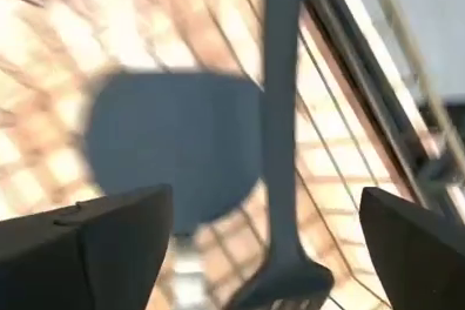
Q: From the camera's view, is my hand to the left of the handle located at (276, 110)? Answer yes or no.
A: yes
Q: Toward the handle located at (276, 110), does the long black utensil located at (274, 305) need to move up or down in the image?
A: up
